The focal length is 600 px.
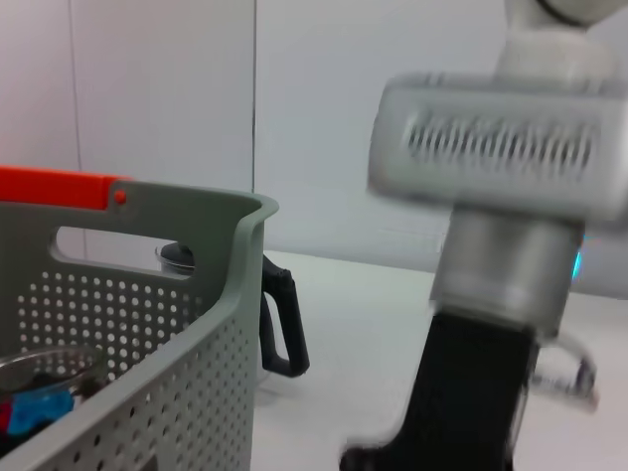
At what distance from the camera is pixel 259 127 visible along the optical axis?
890 mm

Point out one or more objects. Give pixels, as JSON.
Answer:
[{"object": "teacup", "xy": [280, 327]}]

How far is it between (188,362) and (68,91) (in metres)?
0.36

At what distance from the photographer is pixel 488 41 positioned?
782 mm

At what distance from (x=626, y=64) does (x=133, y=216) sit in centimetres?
63.6

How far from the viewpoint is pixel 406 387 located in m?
0.54

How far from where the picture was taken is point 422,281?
822mm

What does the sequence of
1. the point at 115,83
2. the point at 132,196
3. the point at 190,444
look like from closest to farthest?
1. the point at 190,444
2. the point at 132,196
3. the point at 115,83

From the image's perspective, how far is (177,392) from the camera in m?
0.26

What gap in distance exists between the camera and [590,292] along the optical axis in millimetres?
826

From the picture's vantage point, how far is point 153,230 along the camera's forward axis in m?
0.40

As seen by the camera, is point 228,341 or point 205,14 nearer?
point 228,341

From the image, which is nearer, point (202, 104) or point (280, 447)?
point (280, 447)

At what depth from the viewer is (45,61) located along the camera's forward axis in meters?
0.50

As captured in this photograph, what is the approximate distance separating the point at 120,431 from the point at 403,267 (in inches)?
27.65

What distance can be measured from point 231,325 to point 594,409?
0.37m

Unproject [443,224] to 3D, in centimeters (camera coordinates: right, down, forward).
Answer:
(18.3, -1.6, 85.9)

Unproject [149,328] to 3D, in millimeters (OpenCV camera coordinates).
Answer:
(-114, 65, 420)
